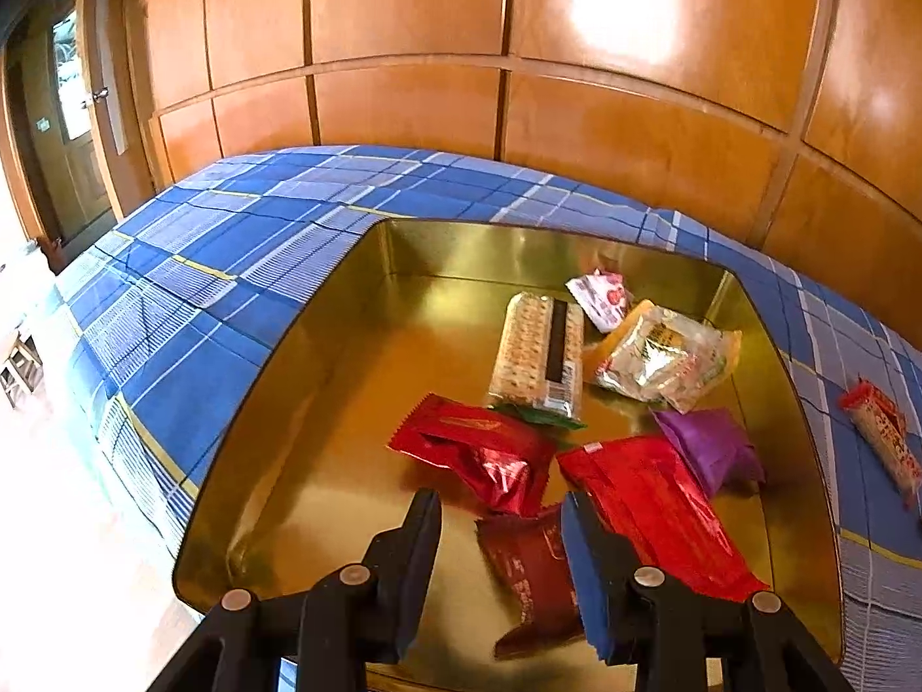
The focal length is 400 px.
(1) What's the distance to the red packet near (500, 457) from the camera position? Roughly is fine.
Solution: 184 mm.
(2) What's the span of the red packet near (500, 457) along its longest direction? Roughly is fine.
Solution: 75 mm.
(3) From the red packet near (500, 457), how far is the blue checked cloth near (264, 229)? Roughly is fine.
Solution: 393 mm.
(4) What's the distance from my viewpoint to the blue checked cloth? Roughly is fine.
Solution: 374 mm.
